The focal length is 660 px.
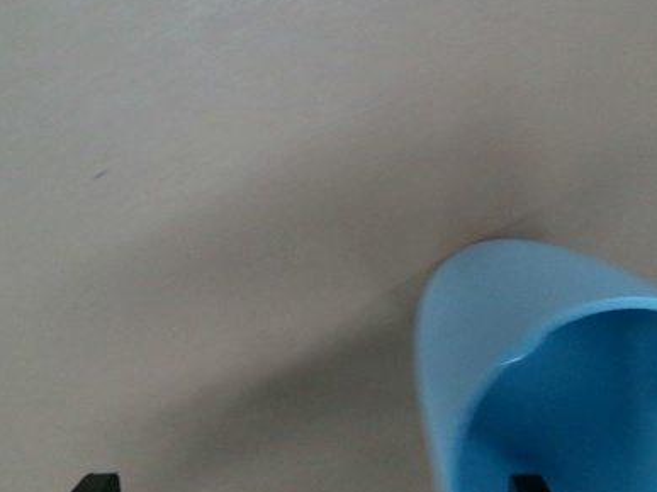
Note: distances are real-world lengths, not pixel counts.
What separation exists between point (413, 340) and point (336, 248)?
0.045 metres

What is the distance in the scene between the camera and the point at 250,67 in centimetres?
21.8

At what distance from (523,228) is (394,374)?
72mm

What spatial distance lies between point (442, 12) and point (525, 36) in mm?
30

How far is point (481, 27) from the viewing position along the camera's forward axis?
0.713 ft

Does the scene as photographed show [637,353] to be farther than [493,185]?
No

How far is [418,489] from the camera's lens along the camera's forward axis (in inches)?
10.11

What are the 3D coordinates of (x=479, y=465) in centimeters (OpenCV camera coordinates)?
(5.0, 7.3, 21.6)

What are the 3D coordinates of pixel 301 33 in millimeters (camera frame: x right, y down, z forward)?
(-9, -70, 216)

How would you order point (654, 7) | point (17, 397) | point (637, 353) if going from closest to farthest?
point (637, 353)
point (654, 7)
point (17, 397)

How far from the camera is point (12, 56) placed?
0.215m

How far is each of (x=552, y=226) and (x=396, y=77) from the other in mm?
78

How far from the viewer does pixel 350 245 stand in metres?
0.233

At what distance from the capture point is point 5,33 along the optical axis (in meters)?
0.213

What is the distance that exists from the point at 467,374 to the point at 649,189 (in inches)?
4.91

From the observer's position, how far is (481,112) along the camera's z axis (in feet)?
0.734

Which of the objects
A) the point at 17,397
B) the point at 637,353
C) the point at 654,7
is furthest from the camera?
the point at 17,397

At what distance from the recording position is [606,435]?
0.198 meters

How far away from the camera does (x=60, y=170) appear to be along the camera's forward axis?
224mm

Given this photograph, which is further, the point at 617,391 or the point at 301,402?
the point at 301,402

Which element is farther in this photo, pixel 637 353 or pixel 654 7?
pixel 654 7

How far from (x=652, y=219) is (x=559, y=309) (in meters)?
0.107

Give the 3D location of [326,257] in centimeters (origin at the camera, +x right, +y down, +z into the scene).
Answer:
(0.0, 0.4, 23.4)
